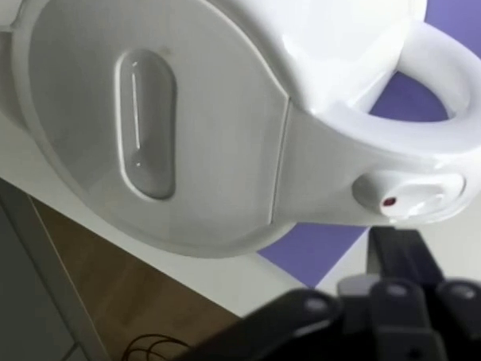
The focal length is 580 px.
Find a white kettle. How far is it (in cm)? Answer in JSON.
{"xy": [213, 35], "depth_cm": 17.8}
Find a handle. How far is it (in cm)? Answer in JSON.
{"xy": [439, 63], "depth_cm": 27.6}
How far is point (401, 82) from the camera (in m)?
0.34
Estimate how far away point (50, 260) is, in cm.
185.5
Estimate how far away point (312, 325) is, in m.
0.11
